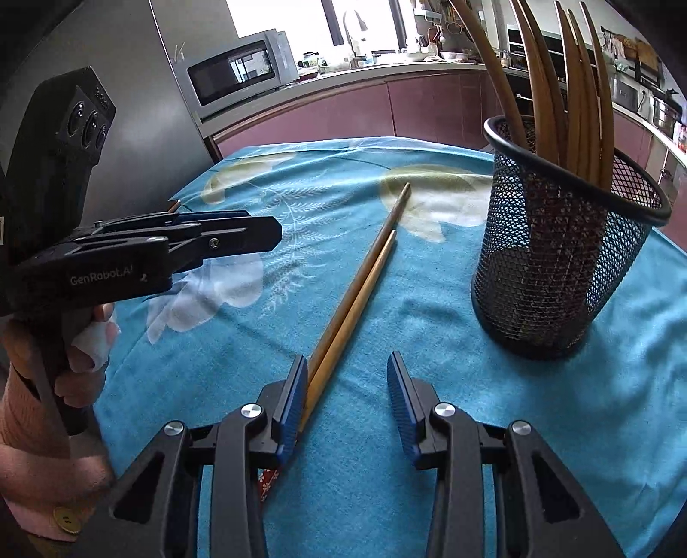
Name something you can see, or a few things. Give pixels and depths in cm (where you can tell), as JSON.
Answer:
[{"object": "black mesh cup", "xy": [558, 257]}, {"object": "chopsticks", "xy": [356, 292], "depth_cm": 15.8}]

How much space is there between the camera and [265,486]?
0.096m

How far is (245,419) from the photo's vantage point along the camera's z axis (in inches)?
2.86

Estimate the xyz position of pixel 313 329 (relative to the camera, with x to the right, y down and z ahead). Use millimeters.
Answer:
(-19, 18, 151)

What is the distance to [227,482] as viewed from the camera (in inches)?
1.90

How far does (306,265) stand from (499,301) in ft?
0.423

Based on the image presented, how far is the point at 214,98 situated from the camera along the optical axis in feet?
1.989

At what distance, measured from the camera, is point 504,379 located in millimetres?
108

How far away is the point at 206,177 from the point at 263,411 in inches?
18.18

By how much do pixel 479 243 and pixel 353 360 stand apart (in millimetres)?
118

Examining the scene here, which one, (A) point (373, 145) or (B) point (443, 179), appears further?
(A) point (373, 145)

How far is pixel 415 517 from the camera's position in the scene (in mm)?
79

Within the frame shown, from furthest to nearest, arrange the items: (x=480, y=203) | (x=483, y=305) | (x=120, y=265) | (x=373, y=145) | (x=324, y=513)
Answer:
(x=373, y=145), (x=480, y=203), (x=483, y=305), (x=324, y=513), (x=120, y=265)

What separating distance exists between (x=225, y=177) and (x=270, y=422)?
397 mm

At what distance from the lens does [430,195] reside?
21.1cm

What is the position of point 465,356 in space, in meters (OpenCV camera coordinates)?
(0.061, 0.030, 0.122)

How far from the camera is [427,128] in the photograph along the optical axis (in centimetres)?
109.2
